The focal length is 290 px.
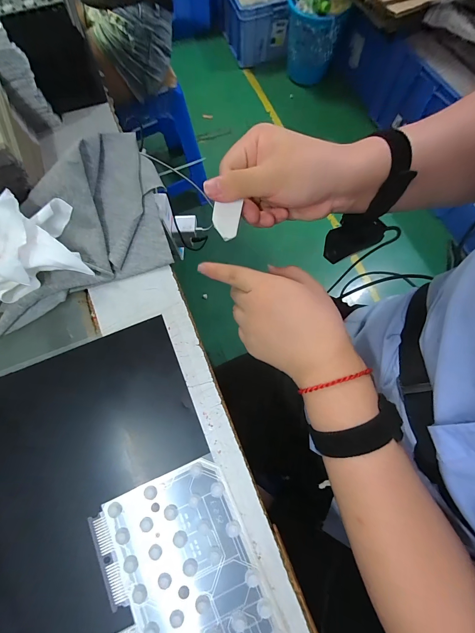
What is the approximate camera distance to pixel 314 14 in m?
1.526

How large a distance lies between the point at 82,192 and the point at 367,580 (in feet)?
1.347

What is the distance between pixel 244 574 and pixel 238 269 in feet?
0.801

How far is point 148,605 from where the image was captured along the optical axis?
0.587 feet

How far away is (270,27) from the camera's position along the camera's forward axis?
5.579 feet

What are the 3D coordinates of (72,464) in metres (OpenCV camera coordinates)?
(-0.179, 0.163, 0.289)

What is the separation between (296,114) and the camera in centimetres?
171.8

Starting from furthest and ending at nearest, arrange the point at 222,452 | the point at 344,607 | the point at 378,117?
the point at 378,117, the point at 344,607, the point at 222,452

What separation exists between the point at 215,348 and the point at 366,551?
970 mm

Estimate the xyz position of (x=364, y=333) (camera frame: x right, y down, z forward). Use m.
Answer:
(0.174, 0.027, 0.402)

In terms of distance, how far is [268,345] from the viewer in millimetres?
259

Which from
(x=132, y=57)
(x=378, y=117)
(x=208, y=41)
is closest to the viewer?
(x=132, y=57)

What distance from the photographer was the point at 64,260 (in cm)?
24.3

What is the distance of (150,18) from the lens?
769 mm

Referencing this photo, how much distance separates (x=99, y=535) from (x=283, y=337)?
20.8 cm

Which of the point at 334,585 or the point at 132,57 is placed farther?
the point at 132,57

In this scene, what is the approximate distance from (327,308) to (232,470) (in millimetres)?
159

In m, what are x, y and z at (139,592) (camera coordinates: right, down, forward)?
(-0.069, 0.194, 0.180)

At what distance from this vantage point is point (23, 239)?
23.6cm

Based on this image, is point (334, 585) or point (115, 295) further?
point (334, 585)

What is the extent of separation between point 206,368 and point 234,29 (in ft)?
6.914

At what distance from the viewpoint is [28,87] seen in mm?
299

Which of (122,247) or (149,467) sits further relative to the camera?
(149,467)
